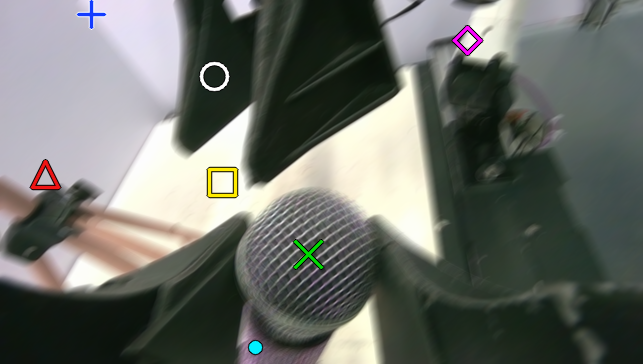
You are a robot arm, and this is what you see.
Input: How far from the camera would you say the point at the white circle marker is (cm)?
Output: 20.5cm
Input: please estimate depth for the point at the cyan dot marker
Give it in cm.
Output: 12.0cm
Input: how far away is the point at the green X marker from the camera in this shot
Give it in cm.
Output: 9.8cm
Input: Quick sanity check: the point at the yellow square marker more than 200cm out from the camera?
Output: no
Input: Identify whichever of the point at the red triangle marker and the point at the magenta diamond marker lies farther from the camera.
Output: the point at the red triangle marker
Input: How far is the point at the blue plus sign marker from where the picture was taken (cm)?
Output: 75.7cm
